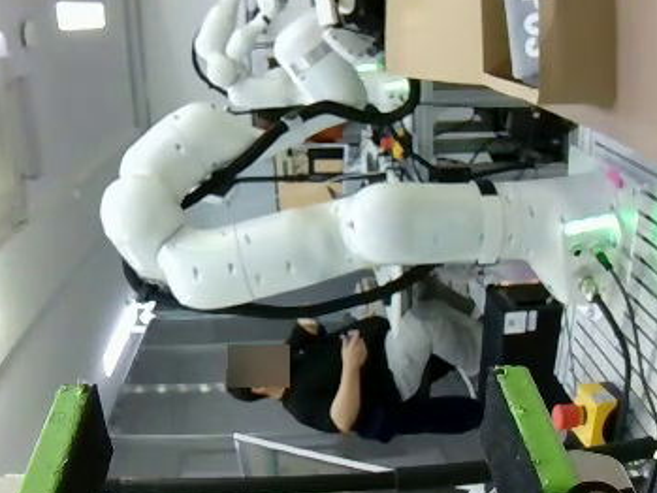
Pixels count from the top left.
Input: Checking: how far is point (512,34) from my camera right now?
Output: Point (512,34) lies at roughly 69.0 centimetres from the camera.
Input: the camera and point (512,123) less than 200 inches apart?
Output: Yep.
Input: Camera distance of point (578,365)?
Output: From the viewpoint of this photo, point (578,365) is 107.5 centimetres away.
